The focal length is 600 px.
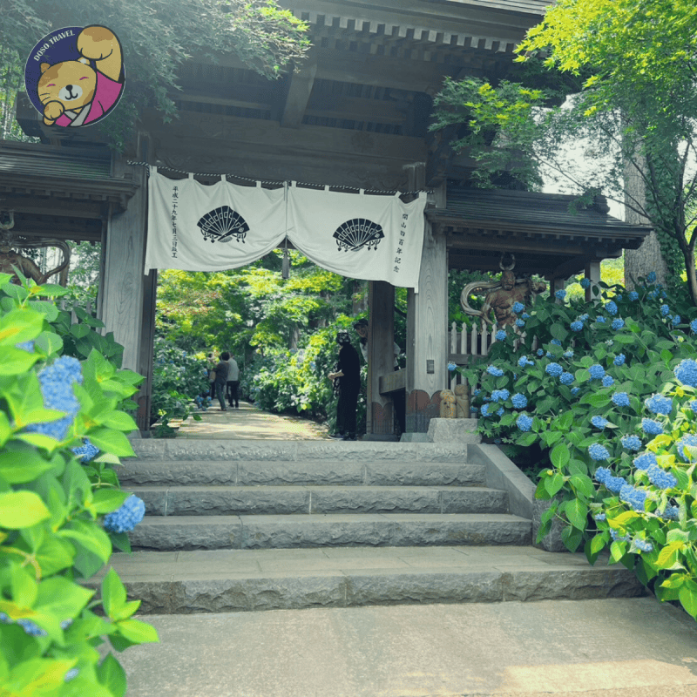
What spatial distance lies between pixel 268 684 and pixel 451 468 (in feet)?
11.3

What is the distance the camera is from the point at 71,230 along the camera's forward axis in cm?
826

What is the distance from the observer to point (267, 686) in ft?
8.90

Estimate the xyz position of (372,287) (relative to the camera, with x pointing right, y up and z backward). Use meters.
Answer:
(0.39, 0.98, -9.77)

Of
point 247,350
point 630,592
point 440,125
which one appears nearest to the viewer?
point 630,592

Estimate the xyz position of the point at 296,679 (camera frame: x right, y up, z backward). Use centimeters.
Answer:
(-24, -153, -279)

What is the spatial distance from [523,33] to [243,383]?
21.3m

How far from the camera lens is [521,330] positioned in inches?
293

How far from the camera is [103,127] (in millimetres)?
6422

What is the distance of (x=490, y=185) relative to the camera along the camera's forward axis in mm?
8422

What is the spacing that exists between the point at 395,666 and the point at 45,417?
229cm

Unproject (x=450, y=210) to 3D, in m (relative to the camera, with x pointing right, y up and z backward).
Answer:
(1.32, 1.78, -7.78)

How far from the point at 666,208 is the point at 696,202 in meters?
0.95

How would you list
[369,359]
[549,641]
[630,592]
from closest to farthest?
[549,641] → [630,592] → [369,359]

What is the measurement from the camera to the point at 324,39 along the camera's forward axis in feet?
21.4

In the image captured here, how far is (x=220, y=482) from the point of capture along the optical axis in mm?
5453

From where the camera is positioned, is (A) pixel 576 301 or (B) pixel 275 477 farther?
(A) pixel 576 301

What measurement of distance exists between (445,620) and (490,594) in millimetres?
499

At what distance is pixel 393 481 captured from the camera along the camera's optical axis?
226 inches

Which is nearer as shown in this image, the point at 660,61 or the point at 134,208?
the point at 660,61

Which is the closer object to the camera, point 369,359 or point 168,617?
point 168,617

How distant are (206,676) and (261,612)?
871 mm

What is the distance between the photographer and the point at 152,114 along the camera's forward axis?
764cm
